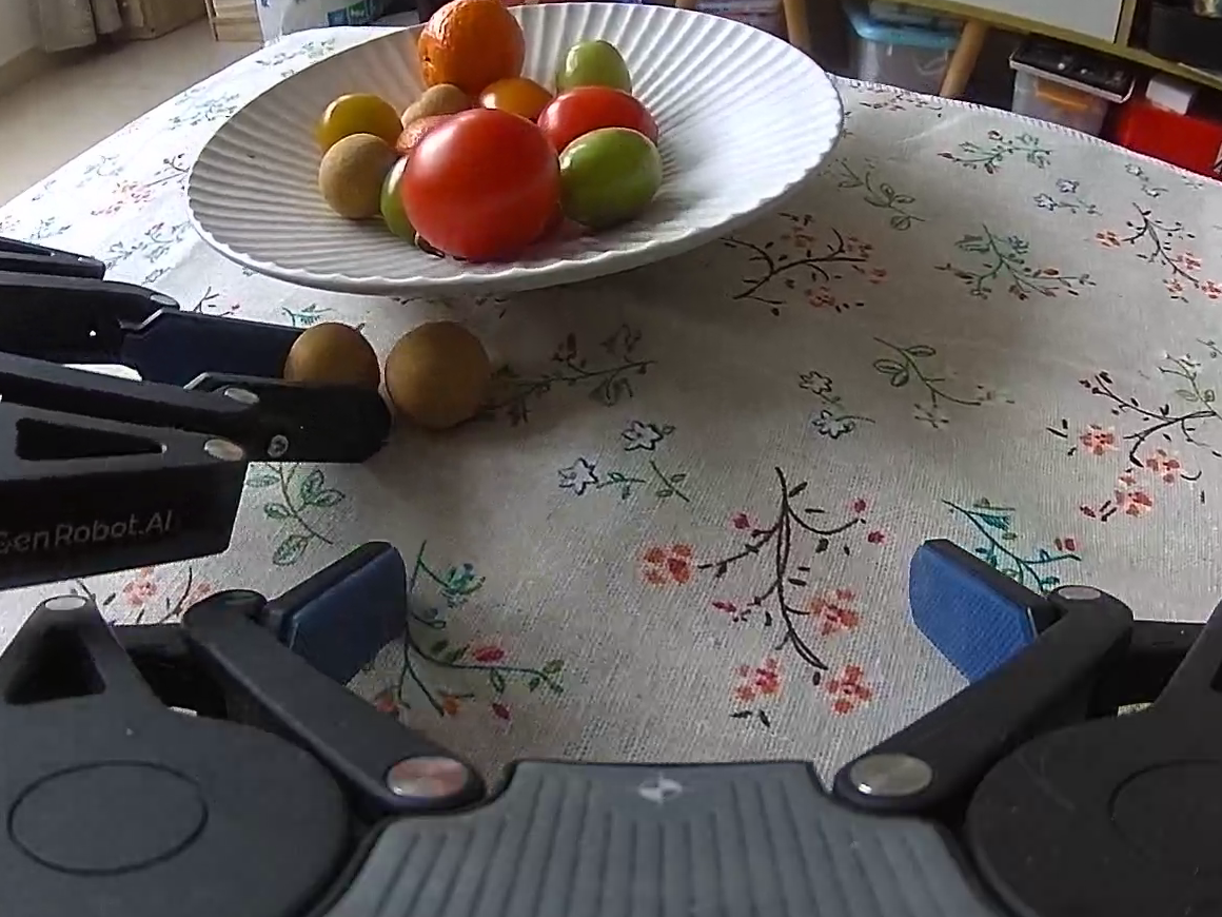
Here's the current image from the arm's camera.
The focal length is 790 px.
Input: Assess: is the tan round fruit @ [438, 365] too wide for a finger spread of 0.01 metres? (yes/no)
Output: Yes.
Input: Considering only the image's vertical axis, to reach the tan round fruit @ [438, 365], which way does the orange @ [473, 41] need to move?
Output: Down.
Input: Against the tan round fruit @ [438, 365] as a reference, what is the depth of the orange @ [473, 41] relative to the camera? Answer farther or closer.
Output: Farther.
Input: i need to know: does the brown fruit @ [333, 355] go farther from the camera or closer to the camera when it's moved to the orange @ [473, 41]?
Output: Farther.
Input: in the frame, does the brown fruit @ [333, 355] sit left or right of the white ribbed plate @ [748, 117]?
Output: Left.
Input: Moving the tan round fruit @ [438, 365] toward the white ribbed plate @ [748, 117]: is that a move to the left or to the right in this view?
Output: Right.
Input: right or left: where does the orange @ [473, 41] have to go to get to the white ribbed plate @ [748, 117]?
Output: Right.
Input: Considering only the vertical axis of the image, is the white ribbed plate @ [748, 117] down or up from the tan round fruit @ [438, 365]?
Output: Up.
